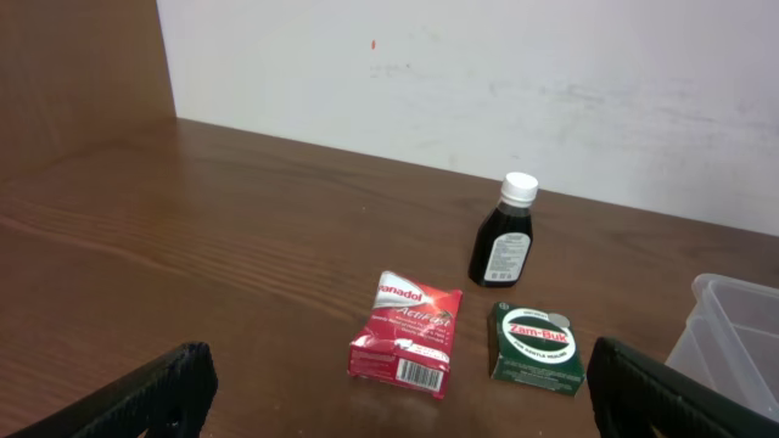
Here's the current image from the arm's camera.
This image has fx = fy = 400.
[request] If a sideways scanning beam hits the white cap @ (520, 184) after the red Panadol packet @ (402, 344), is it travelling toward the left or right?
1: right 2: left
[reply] 1
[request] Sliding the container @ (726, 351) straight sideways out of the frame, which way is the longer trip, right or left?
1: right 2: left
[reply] 2
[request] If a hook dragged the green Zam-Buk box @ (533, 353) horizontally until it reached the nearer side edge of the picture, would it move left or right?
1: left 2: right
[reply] 2
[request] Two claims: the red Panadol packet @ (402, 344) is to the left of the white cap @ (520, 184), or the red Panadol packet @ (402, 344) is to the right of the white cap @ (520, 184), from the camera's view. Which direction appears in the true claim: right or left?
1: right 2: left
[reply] 2
